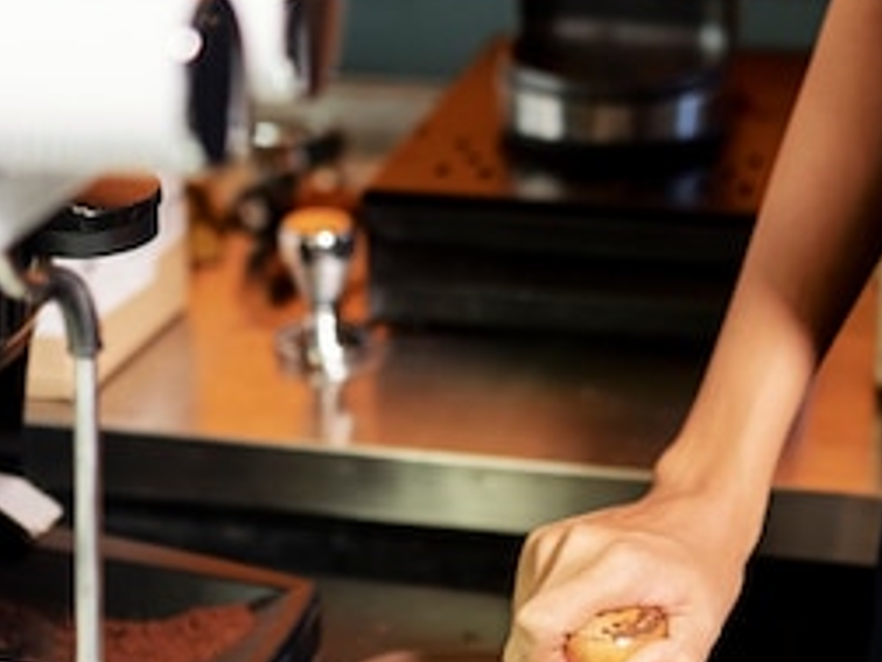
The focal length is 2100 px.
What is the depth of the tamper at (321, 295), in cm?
151.1
